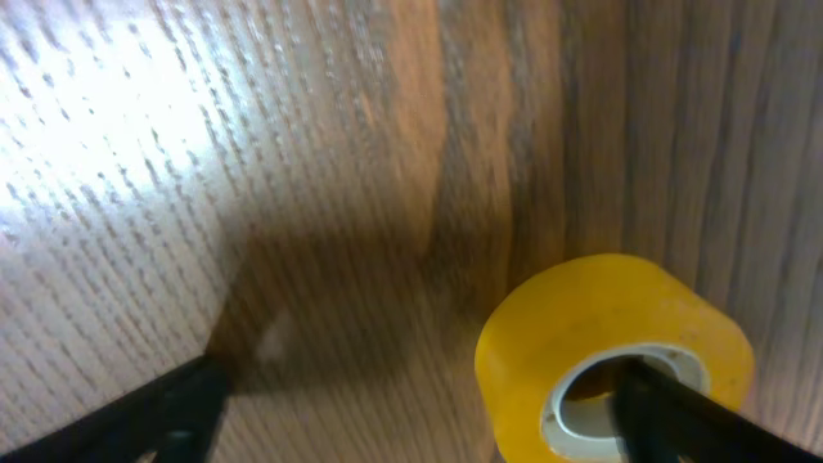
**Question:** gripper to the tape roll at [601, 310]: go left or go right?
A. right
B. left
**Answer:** A

